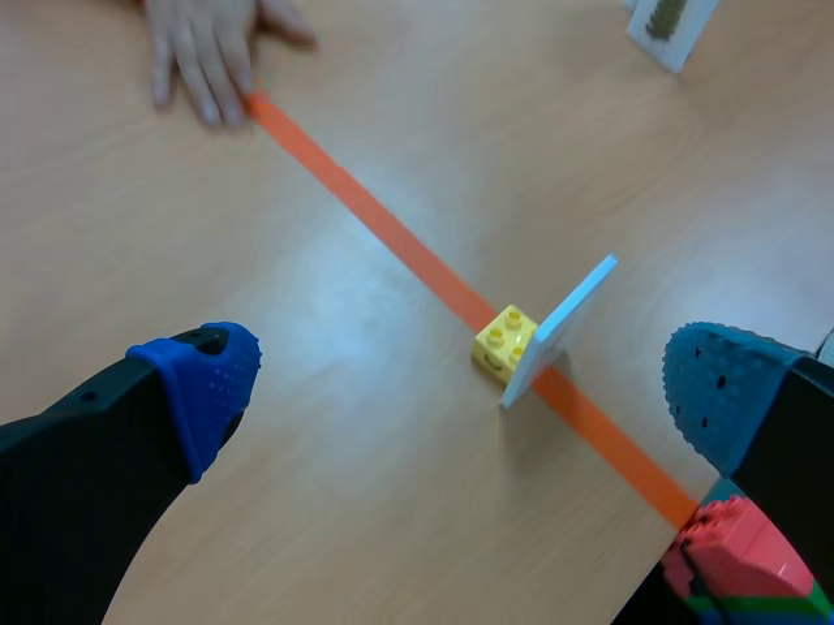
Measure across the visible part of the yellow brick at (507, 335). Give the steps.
Physical span ≈ 3.6 cm
Edge pixels: (485, 369), (522, 314)
Span in pixels = √((522 - 485)² + (369 - 314)²) = 66 px
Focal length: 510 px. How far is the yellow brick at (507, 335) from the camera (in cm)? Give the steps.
Depth = focal length · physical span / span in pixels = 510 · 3.6 / 66 = 27.8 cm
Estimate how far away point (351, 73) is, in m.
0.384
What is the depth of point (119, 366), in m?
0.082
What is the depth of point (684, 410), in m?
0.104
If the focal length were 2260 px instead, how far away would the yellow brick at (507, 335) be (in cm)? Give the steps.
Depth = focal length · physical span / span in pixels = 2260 · 3.6 / 66 = 123.3 cm
